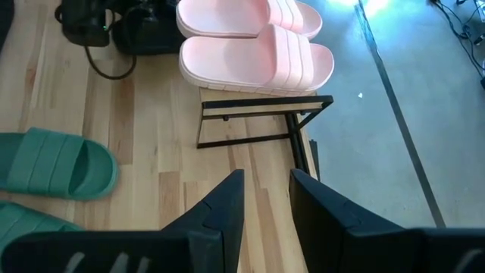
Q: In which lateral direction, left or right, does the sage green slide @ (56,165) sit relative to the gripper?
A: Left.
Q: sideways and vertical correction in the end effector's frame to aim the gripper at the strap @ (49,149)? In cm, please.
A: In the end effector's frame, pointing the fingers straight at the strap @ (49,149) calls for a shift of 31.6 cm to the left and 9.3 cm down.
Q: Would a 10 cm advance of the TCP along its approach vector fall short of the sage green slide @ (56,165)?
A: yes
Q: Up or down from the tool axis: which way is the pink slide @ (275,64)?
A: For pointing at the pink slide @ (275,64), the required vertical shift in the end effector's frame is up.
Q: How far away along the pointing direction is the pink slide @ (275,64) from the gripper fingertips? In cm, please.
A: 26.5 cm more.
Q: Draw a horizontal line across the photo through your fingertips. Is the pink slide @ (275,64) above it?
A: Yes.
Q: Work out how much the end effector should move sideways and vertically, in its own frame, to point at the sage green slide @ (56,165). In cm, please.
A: Move the gripper 30.1 cm to the left and 11.5 cm down.
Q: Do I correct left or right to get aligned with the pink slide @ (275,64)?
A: My answer: right.
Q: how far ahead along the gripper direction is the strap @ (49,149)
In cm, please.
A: 24.7 cm from the fingertips.
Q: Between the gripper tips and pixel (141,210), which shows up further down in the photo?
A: In the photo, pixel (141,210) appears further down.
